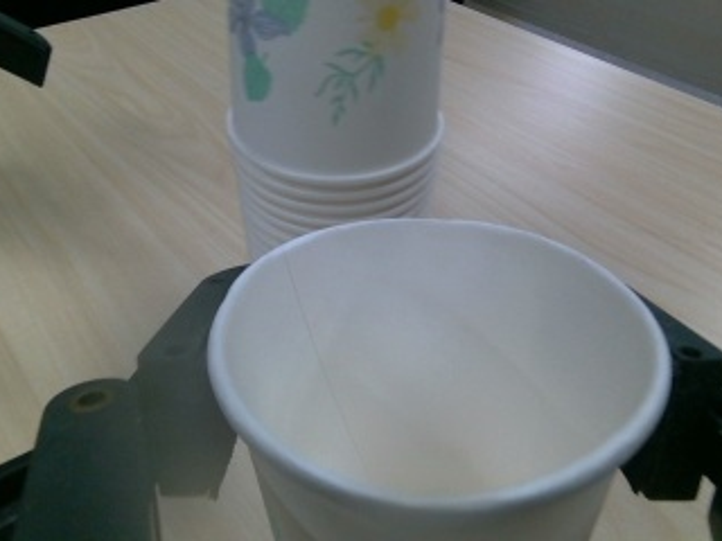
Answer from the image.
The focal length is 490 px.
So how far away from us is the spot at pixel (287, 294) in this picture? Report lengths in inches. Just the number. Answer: 3.6
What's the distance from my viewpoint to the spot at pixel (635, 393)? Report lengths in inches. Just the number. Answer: 2.9
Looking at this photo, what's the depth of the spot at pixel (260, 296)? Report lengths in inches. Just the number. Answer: 3.4
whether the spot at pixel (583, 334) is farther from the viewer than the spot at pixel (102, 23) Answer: no
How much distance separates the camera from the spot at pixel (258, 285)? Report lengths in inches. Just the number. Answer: 3.4
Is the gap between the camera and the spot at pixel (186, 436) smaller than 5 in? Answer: yes
